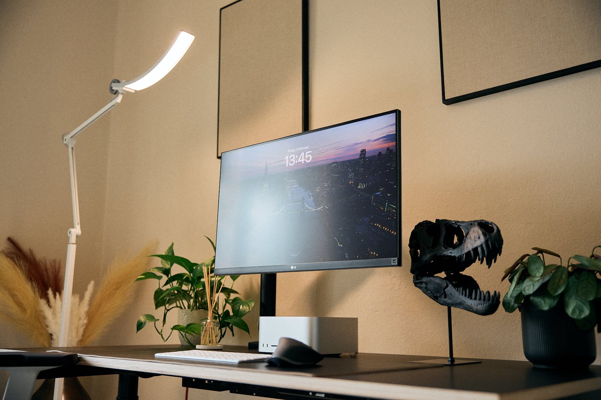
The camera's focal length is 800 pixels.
What is the distance between the camera and the black ribbed plant pot at (555, 338)? Tell me briefly.

Estimated at 1.70 m.

From the camera, how far is the black skull display stand at (453, 261)? Tell me briefly.

About 1.87 m.

What's the camera depth reading for the white keyboard at (214, 356)? Tell me briefly.

Somewhere near 1.78 m.

What's the length of the vector from the black ribbed plant pot at (555, 338) to the black skull display stand at (453, 261)? Tell me briefly.

About 0.29 m.

closest to cam between pixel (507, 166) and the skull stand rod at (450, 355)? Tell me briefly.

That's the skull stand rod at (450, 355).

Say the depth of pixel (391, 169). Tell me briefly.

That's 1.97 m.

Find the distance between the skull stand rod at (450, 355) and pixel (418, 20). Tell me briefly.

They're about 1.06 m apart.

